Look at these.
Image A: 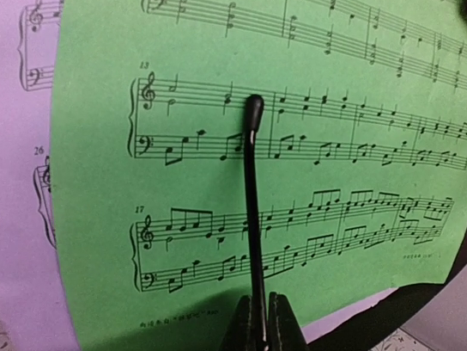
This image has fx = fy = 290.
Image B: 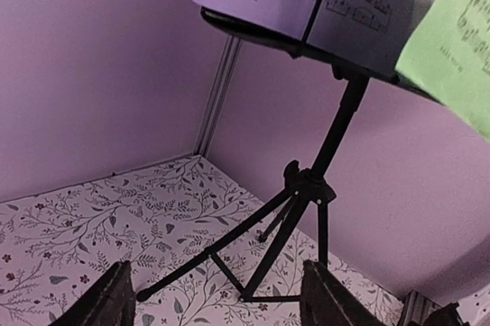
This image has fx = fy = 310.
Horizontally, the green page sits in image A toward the right.
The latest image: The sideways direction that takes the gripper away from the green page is left.
